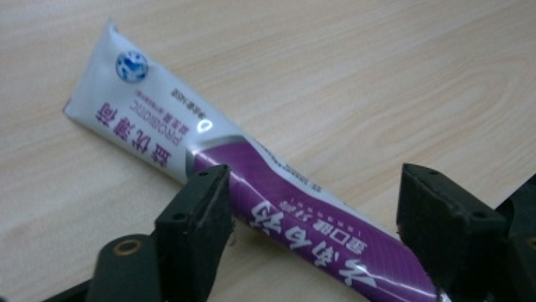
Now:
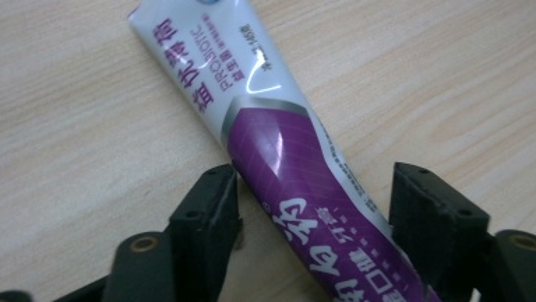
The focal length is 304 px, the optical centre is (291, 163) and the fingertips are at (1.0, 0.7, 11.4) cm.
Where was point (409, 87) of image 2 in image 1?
[350, 110]
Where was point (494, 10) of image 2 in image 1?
[422, 53]
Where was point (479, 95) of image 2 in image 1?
[412, 114]
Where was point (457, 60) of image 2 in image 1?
[393, 88]
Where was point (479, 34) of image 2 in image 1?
[411, 70]
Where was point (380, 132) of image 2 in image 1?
[328, 142]
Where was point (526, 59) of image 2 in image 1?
[447, 89]
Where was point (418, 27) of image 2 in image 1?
[349, 68]
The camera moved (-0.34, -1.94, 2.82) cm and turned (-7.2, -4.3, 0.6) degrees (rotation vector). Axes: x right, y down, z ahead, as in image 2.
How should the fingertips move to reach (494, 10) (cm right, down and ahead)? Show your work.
Match in image 1: (422, 53)
Lens distortion: small
With the camera's turn undone = (422, 53) rotated by (7.2, 4.3, -0.6) degrees = (457, 1)
Disparity in x = 457 − 494 = -37 px
Pixels from centre = 457 − 291 = 166 px
Depth = (focal length × move right − pixels from centre × move ahead) ÷ disparity = (304 × (-0.34) − 166 × 2.82) ÷ (-37) = (-103.36 − 468.12) ÷ (-37) = -571.48 ÷ (-37) = 15.4 cm
Right of the camera ≈ 10.4 cm
Down from the camera ≈ -7.9 cm
From the fingertips = (right, down, depth) − fingertips = (10.4, -7.9, 15.4) − (1.0, 0.7, 11.4) = (9.4, -8.6, 4.0) cm
Is that point where the fingertips would close? no
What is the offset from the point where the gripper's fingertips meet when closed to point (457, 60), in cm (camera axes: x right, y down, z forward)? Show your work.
Match in image 1: (393, 88)
Lens distortion: small
With the camera's turn undone = (393, 88) rotated by (7.2, 4.3, -0.6) degrees = (423, 42)
Disparity in x = 423 − 457 = -34 px
Pixels from centre = 423 − 291 = 132 px
Depth = (focal length × move right − pixels from centre × move ahead) ÷ disparity = (304 × (-0.34) − 132 × 2.82) ÷ (-34) = (-103.36 − 372.24) ÷ (-34) = -475.6 ÷ (-34) = 14.0 cm
Right of the camera = (x − centre x) × depth ÷ focal length = (457 − 291) × 14.0 ÷ 304 = 7.6 cm
Down from the camera = (y − centre y) × depth ÷ focal length = (60 − 163) × 14.0 ÷ 304 = -4.7 cm
From the fingertips = (right, down, depth) − fingertips = (7.6, -4.7, 14.0) − (1.0, 0.7, 11.4) = (6.6, -5.4, 2.6) cm
Is that point where the fingertips would close? no
